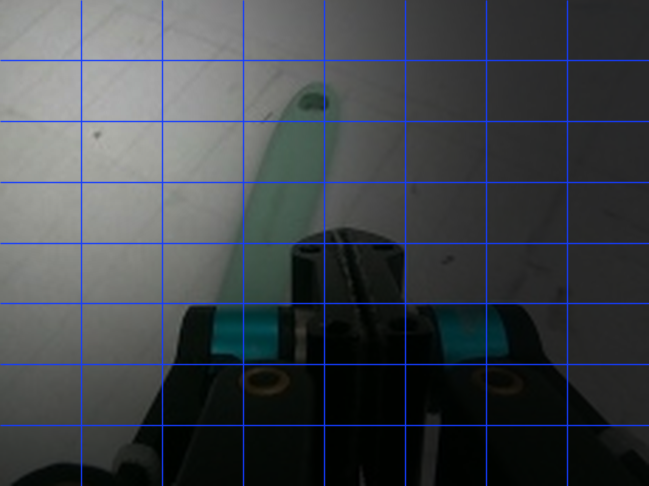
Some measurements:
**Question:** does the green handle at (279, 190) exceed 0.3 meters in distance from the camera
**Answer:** No.

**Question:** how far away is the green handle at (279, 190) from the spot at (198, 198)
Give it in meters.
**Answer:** 0.02 meters.

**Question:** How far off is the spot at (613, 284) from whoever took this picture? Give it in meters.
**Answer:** 0.13 meters.

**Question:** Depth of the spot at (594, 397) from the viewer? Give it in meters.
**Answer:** 0.12 meters.

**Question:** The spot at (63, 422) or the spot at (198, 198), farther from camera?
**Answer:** The spot at (198, 198).

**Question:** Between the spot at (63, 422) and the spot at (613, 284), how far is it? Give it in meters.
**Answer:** 0.12 meters.

